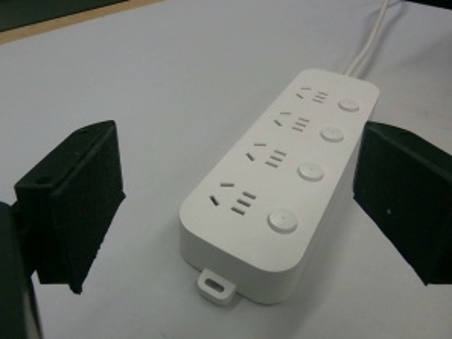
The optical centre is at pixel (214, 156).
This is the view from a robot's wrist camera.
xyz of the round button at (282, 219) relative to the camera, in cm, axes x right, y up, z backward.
(3.5, -3.2, -16.9)
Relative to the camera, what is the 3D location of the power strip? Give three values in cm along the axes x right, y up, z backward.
(2.2, -2.8, -17.6)
